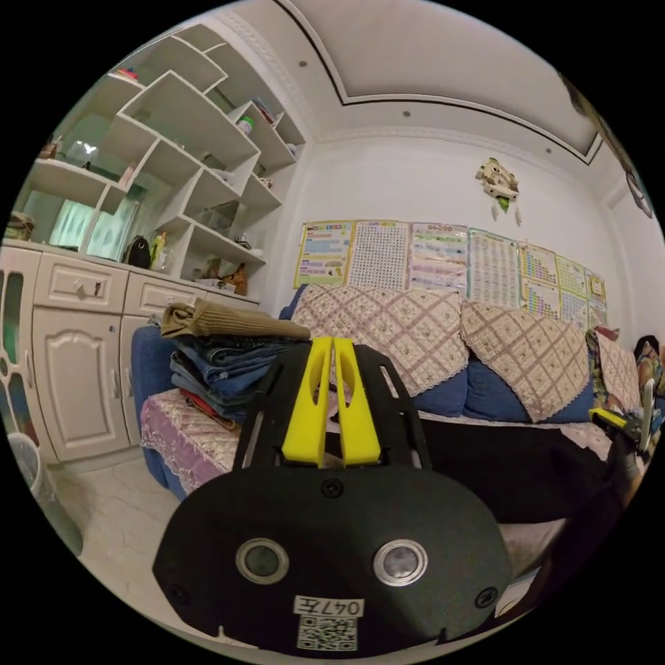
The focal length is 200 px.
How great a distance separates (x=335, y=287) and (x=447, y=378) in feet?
4.13

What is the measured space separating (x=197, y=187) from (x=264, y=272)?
4.433 feet

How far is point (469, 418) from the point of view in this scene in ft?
3.80

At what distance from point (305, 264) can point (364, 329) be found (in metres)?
1.53

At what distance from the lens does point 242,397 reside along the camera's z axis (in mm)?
697

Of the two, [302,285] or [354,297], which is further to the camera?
[302,285]

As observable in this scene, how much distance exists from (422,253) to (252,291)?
2.19 meters

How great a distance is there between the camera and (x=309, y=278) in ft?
8.15

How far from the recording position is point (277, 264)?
8.017 ft

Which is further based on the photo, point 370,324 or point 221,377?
point 370,324

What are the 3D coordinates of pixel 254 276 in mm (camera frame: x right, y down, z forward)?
(-1077, -811, 2394)

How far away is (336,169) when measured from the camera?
246.2 centimetres

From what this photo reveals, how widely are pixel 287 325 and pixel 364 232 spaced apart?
2.02 m

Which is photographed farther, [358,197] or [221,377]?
[358,197]

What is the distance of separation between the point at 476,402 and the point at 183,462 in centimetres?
177.2

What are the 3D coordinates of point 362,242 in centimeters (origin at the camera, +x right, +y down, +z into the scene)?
(34.8, -121.8, 230.1)

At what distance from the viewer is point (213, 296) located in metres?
1.64

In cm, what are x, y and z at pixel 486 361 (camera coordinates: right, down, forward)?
(115.6, 18.0, 121.5)

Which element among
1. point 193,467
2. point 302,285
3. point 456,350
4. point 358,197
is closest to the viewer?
point 193,467

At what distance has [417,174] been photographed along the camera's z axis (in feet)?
6.71

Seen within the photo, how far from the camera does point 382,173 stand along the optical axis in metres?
2.21

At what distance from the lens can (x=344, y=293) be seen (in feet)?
5.71

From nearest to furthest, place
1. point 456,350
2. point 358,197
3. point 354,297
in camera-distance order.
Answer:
point 456,350 → point 354,297 → point 358,197
